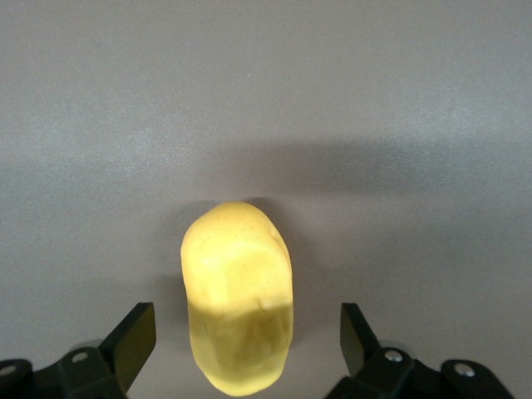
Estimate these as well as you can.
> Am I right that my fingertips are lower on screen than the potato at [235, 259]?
Yes.
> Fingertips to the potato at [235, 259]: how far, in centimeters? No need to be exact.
5 cm.
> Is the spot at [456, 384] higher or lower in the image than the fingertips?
Lower.
